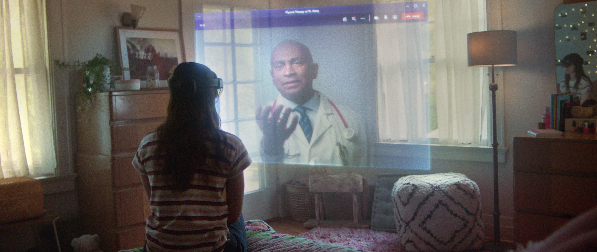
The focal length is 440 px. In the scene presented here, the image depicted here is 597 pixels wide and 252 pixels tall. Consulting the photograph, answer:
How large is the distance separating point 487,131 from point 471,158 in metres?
0.26

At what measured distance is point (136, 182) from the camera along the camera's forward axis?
3149 mm

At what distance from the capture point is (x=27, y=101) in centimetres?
321

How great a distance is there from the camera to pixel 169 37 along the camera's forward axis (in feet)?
12.2

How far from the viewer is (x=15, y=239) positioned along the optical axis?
3.15m

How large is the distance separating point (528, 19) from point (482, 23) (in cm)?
34

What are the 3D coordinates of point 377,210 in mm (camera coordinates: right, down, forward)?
(704, 747, 3902)

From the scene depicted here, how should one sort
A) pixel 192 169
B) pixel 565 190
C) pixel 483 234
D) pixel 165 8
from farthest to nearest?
pixel 165 8 → pixel 483 234 → pixel 565 190 → pixel 192 169

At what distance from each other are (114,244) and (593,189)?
3055mm

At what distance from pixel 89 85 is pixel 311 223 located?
7.23ft

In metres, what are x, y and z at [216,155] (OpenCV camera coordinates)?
(-0.30, 0.11, 1.64)

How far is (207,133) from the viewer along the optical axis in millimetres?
1659

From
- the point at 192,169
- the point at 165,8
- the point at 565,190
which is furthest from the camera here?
the point at 165,8

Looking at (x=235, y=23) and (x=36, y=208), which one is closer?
(x=36, y=208)

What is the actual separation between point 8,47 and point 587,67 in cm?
405

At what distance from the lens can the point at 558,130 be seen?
2872 millimetres

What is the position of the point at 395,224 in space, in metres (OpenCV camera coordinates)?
(0.79, 0.80, 3.59)

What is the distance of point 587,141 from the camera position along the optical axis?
249cm

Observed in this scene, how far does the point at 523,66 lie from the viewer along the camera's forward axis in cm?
338

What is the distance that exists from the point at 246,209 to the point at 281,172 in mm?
547

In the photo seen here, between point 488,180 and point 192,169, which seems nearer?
point 192,169

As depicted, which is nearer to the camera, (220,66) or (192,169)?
(192,169)

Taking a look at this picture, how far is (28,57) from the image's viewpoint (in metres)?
3.19
